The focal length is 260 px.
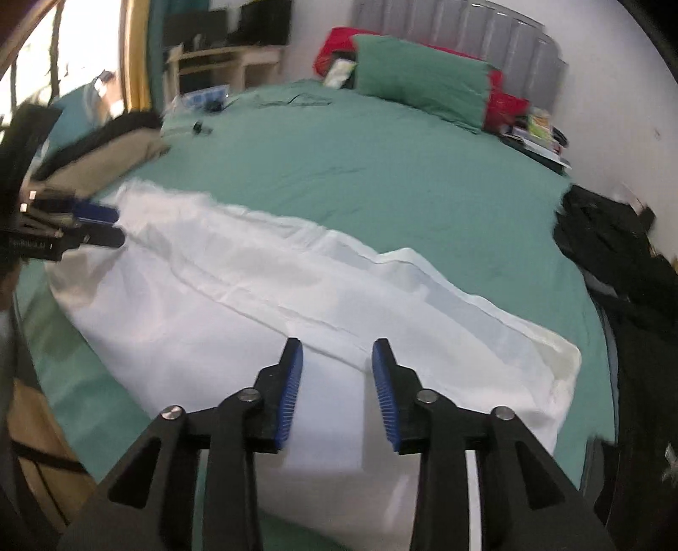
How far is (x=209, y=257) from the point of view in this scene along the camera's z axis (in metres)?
0.200

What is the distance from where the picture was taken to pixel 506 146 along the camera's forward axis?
0.803 m

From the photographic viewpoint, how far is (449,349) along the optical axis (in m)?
0.162

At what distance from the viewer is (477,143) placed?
69.9 centimetres

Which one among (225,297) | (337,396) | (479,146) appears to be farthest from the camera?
(479,146)

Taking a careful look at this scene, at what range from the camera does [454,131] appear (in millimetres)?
742

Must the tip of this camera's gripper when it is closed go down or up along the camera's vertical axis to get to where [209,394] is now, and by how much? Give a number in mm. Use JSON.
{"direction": "down", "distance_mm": 27}

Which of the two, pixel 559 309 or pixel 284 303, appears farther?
pixel 559 309

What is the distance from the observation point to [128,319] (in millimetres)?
148

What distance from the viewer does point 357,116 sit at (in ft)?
2.127

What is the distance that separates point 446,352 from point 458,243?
0.181m

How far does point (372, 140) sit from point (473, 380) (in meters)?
0.520

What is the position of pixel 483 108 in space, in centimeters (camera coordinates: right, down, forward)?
(59.6, -69.7, 76.6)

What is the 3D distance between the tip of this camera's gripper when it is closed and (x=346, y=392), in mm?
27

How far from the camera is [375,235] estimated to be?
11.14 inches

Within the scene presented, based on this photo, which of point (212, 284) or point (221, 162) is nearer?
point (212, 284)

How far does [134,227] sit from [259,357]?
0.705 ft

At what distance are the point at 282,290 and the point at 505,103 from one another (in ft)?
4.244

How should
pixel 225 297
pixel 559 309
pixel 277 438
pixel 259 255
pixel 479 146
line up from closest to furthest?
pixel 277 438, pixel 225 297, pixel 259 255, pixel 559 309, pixel 479 146

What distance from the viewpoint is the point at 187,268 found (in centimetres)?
19.0

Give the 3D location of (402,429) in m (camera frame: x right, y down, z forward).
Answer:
(0.019, 0.044, 0.066)

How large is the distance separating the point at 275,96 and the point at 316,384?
103.2cm

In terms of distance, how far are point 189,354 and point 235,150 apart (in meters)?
0.407

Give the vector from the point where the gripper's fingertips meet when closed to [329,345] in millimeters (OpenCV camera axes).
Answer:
(-5, 3, 26)

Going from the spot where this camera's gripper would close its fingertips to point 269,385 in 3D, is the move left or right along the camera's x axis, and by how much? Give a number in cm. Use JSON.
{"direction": "left", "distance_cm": 2.5}

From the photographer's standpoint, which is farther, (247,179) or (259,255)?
(247,179)

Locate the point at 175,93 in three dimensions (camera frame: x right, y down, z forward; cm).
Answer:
(-99.3, -115.4, 106.2)
